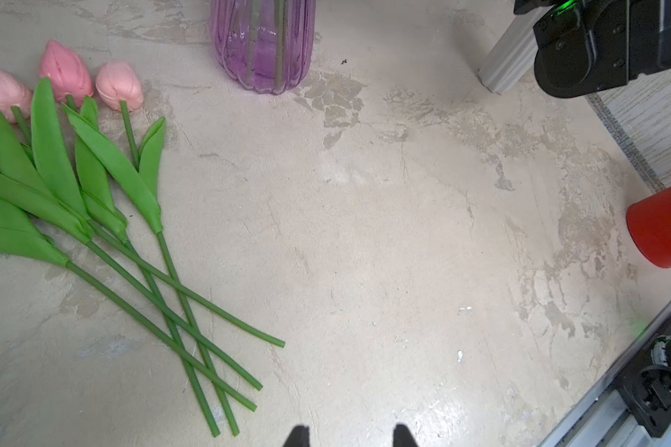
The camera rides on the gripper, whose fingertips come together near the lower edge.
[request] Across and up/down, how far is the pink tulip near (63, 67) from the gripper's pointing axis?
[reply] The gripper should go 238 mm to the left and 108 mm up.
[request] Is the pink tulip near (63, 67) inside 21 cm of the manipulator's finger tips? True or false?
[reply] False
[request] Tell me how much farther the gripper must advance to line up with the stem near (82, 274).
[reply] That'd be 146 mm.
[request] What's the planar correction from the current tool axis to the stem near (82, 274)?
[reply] Aligning the claw with the stem near (82, 274) in the tool frame takes 207 mm to the left and 25 mm down.
